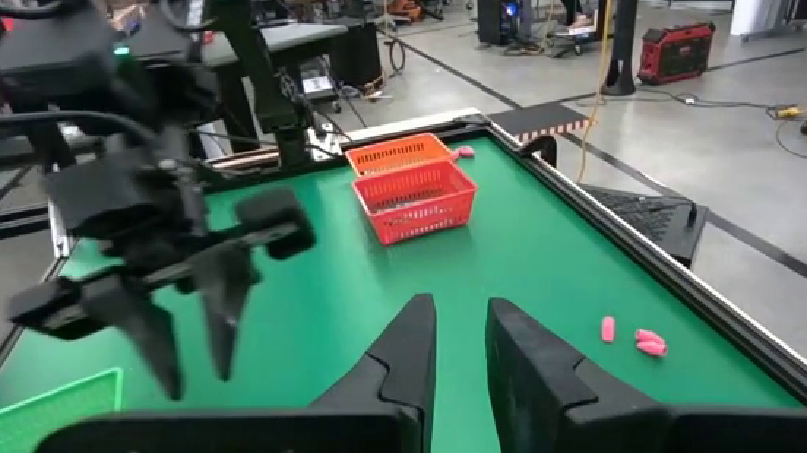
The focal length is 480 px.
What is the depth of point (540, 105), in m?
3.172
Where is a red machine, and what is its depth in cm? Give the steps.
Pixel: (676, 51)
Opposite edges: (641, 58), (709, 50)
Span in pixels = √((709 − 641)² + (58 − 50)²) = 68 px
True span ≈ 50.5 cm
Distance from the camera = focal length × true span ÷ span in pixels = 480 × 50.5 ÷ 68 = 356.5 cm
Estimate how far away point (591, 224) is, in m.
0.622
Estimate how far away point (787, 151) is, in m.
2.446
